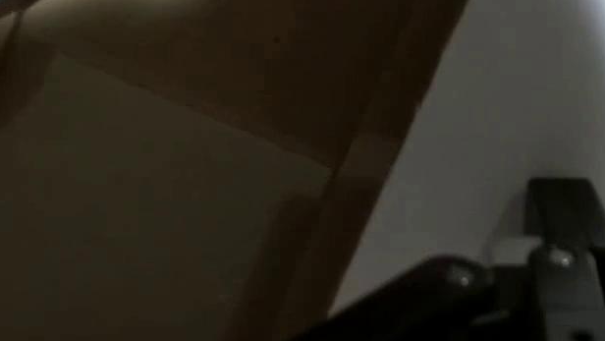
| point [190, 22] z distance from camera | 26 cm |
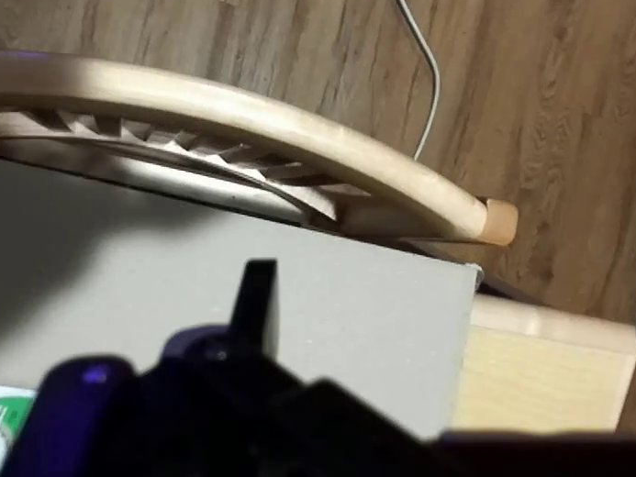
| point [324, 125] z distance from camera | 44 cm |
